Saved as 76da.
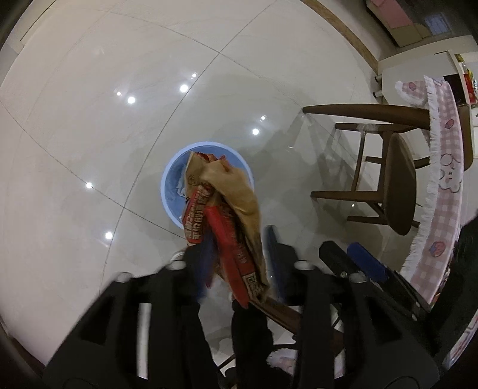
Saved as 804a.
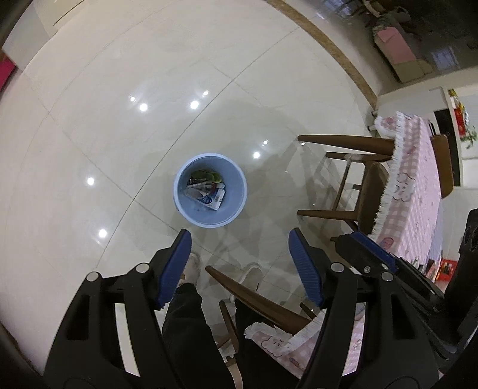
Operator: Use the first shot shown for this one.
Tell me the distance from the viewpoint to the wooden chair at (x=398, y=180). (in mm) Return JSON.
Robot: {"estimate_mm": 463}
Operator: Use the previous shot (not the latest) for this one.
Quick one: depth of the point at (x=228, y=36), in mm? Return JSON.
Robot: {"estimate_mm": 687}
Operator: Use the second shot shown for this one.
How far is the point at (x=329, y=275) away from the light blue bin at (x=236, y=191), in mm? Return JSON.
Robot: {"estimate_mm": 603}
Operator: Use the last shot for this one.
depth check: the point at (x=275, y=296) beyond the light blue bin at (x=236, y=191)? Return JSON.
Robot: {"estimate": true}
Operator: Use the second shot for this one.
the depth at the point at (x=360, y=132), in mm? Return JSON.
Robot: {"estimate_mm": 1232}
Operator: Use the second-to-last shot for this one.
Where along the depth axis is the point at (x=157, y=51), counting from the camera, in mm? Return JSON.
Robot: {"estimate_mm": 595}
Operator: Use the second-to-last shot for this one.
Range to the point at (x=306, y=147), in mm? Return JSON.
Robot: {"estimate_mm": 844}
